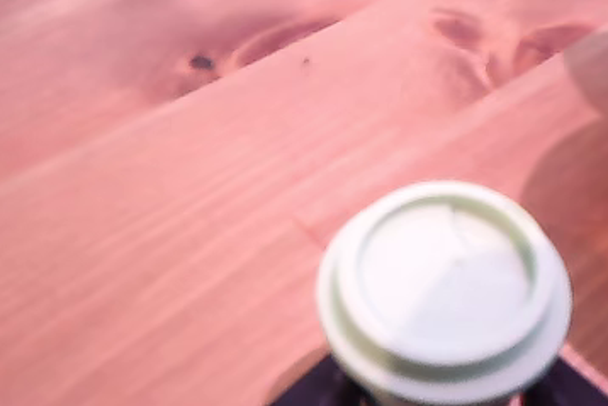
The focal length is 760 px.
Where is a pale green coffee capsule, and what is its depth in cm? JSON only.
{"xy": [442, 315], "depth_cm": 10.1}
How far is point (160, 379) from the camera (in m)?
0.14
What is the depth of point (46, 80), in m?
0.19
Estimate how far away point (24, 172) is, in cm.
17.0
